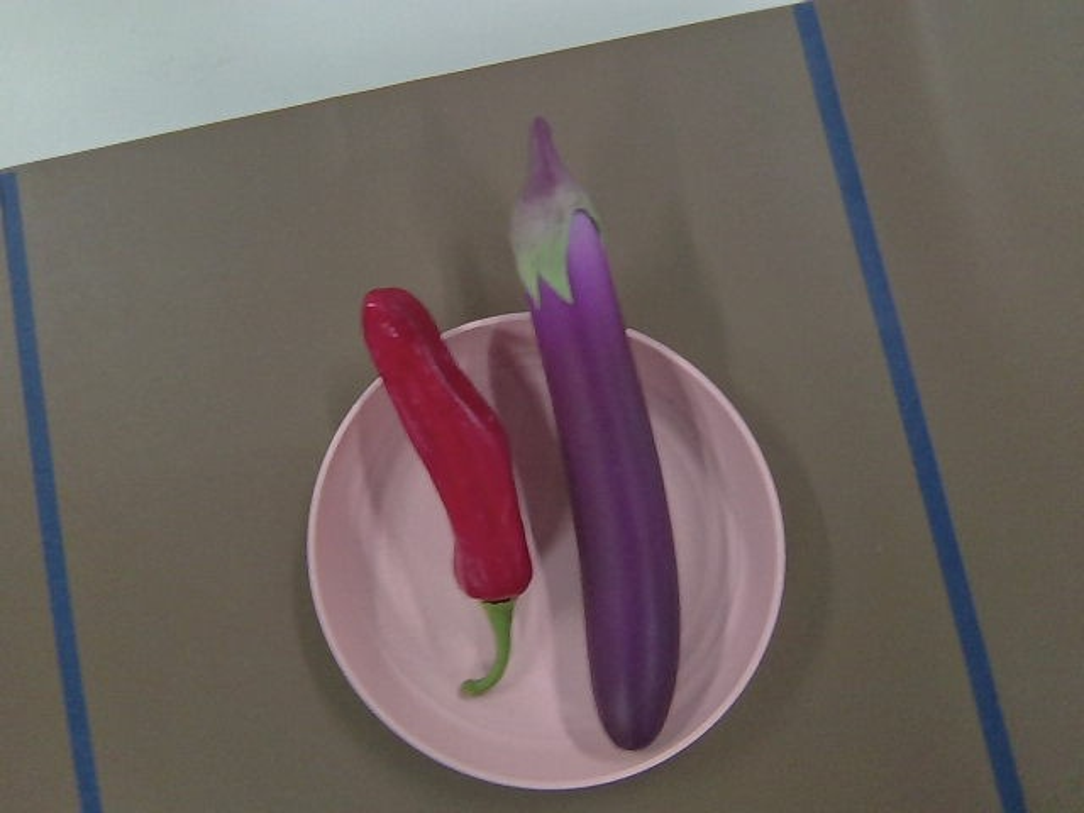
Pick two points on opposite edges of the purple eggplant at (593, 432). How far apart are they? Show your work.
Physical size ≈ 3.5 cm
Edges: (561, 438), (648, 423)
Size in the image = √((648 − 561)² + (438 − 423)²) = 88 px
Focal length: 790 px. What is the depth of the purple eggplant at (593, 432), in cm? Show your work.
Depth = focal length × physical size / size in the image = 790 × 3.5 / 88 = 31.4 cm
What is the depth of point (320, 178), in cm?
38.5
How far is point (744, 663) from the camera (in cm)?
32.8
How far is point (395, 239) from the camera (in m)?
0.38
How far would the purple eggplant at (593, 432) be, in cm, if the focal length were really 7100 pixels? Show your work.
Depth = focal length × physical size / size in the image = 7100 × 3.5 / 88 = 282.4 cm
